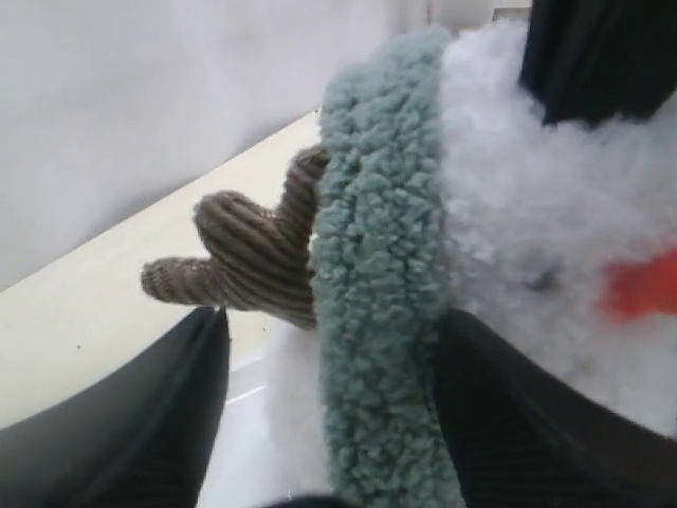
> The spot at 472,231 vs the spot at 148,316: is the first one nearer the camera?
Yes
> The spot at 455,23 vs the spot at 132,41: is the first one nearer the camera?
No
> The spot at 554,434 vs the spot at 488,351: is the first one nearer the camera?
Yes
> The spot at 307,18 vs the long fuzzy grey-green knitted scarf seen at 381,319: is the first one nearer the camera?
No
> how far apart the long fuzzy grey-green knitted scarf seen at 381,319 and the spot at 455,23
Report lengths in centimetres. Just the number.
81.8
